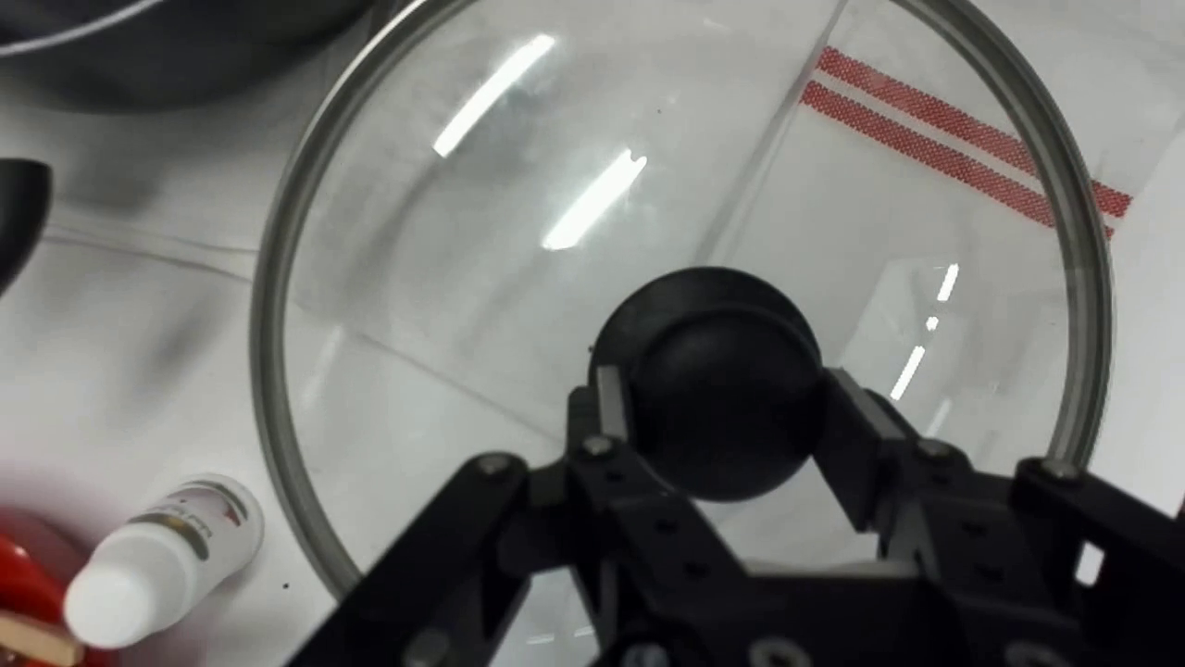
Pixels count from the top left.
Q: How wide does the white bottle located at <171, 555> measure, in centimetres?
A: Best guess: 3.9 centimetres.
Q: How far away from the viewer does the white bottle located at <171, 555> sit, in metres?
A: The white bottle located at <171, 555> sits about 0.239 metres away.
